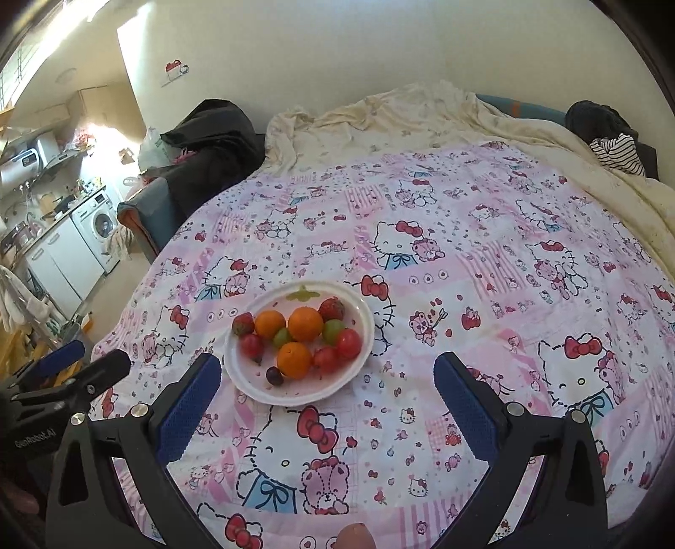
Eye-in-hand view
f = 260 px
depth diff the surface at [490, 141] - the surface at [374, 435] - 519 mm
depth diff the surface at [223, 110] - the surface at [451, 204] - 582 mm
depth diff the surface at [523, 347] - the surface at [371, 487] - 55 mm
depth at the surface at [272, 70] - 1161 mm
the surface at [374, 435]–the surface at [523, 347] distance - 193 mm
